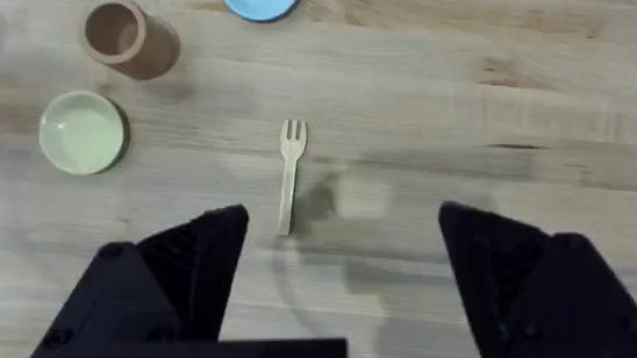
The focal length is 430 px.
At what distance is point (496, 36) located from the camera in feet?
1.338

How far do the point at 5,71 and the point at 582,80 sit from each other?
564mm

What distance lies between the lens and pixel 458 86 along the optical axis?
1.342ft

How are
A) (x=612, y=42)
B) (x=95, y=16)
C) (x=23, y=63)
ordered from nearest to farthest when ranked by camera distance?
(x=95, y=16) < (x=612, y=42) < (x=23, y=63)

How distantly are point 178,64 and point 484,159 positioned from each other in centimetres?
31.2

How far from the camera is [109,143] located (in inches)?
16.52

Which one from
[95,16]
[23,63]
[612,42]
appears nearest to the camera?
[95,16]

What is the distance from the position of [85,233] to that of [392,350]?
320 millimetres

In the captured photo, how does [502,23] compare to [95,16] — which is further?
[502,23]

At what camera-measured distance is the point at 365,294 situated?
411mm

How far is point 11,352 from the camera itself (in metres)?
0.427

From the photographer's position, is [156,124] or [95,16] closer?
[95,16]

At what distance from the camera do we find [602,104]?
402mm

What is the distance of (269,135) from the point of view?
1.369 feet

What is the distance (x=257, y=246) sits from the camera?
41.7 cm

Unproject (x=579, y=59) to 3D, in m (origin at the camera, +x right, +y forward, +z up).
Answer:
(0.255, 0.404, 0.117)

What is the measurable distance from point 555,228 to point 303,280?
0.251 metres

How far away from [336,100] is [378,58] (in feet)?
0.189

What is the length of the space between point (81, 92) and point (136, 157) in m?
0.077

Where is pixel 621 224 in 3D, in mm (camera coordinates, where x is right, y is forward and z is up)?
(295, 399, -45)

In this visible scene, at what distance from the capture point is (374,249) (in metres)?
0.411

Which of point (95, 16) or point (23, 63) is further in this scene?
point (23, 63)

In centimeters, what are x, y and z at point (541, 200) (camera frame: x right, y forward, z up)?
(21.7, 40.4, -2.1)
